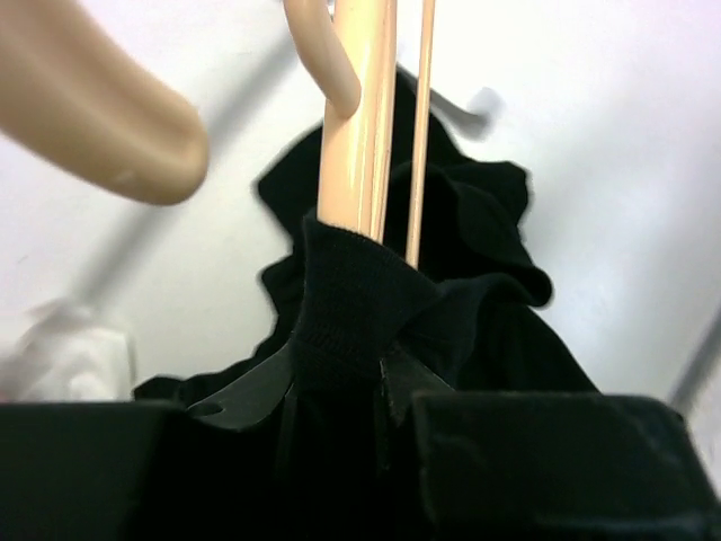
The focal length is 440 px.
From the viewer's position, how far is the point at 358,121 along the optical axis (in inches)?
4.33

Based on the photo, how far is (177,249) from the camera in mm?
384

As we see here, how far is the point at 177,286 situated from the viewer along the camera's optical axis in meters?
0.380

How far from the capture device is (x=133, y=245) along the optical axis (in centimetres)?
38.4

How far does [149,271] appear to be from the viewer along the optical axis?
0.382 metres

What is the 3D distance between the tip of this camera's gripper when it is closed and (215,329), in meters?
0.259

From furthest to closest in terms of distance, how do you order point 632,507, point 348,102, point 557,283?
point 557,283
point 348,102
point 632,507

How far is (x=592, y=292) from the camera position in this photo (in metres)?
0.381

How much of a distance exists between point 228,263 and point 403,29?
10.44 inches

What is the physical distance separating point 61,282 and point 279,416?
0.401m

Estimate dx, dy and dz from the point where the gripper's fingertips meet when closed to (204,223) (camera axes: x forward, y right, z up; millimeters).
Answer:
(237, -134, 63)

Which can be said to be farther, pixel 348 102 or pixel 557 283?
pixel 557 283

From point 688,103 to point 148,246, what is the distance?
0.504m

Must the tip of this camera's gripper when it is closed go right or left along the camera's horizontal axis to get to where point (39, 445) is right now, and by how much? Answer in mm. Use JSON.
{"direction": "left", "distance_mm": 18}

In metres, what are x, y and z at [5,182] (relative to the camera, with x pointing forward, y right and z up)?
(0.390, -0.321, 0.085)

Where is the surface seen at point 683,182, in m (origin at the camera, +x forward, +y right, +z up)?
(0.390, 0.287, 0.085)

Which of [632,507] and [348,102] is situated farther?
[348,102]

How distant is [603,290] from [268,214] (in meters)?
0.300

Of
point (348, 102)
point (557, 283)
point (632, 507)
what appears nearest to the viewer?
point (632, 507)

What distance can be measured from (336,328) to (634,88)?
0.435 meters

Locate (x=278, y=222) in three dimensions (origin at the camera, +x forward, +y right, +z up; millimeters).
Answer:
(385, -74, 47)

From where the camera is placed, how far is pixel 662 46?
1.322 feet

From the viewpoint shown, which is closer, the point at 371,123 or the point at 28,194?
the point at 371,123

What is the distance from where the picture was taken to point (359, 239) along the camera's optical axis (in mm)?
104

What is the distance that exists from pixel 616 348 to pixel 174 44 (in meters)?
0.482

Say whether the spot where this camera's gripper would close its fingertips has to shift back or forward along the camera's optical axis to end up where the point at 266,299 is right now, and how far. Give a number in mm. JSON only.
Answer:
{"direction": "forward", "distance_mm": 230}

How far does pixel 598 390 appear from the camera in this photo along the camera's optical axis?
36.9 cm
